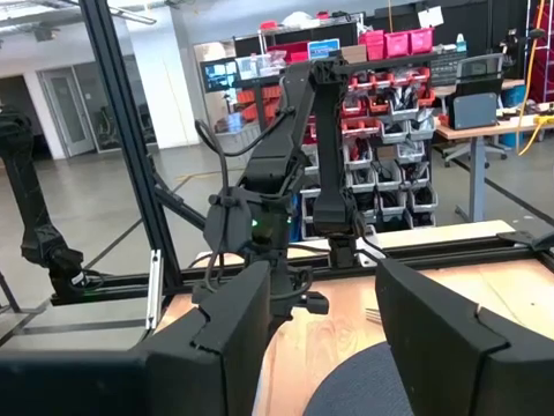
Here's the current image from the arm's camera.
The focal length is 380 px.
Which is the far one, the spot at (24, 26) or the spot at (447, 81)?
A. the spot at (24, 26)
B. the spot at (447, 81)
A
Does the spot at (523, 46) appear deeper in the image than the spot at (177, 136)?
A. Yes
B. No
B
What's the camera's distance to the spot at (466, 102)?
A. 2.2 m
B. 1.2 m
A
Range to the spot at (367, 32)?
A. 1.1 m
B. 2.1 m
B
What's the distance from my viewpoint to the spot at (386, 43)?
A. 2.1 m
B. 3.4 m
A
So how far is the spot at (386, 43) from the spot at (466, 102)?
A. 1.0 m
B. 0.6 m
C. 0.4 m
B
